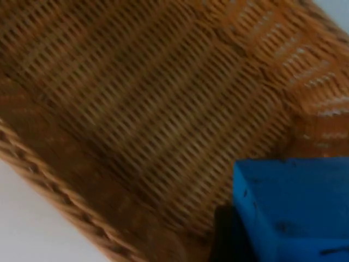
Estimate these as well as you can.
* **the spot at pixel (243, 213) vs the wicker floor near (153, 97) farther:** the wicker floor near (153, 97)
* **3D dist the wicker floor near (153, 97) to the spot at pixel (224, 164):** 7.1 centimetres
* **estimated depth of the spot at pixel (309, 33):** 21.3 centimetres
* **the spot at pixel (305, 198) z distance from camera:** 8.4 centimetres
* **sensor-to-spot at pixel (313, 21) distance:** 21.0 centimetres
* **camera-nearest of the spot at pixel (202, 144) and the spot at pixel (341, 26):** the spot at pixel (202, 144)
